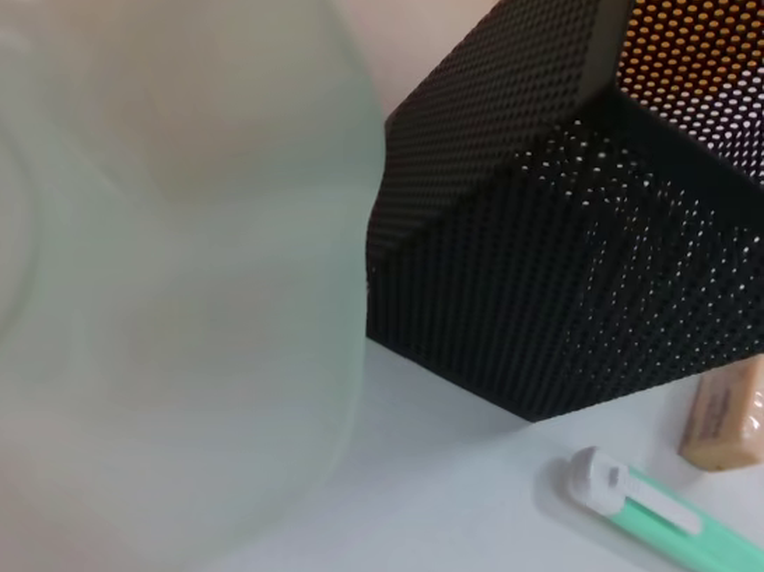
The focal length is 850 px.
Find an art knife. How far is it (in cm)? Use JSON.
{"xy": [666, 513], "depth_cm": 23.0}
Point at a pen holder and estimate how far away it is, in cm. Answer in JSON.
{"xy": [568, 262], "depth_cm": 17.1}
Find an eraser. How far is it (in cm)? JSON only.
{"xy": [728, 417], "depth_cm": 24.8}
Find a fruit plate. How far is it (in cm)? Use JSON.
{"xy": [217, 291], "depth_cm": 18.6}
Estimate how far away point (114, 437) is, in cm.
18.1
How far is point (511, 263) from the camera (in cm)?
17.9
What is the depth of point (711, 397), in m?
0.260
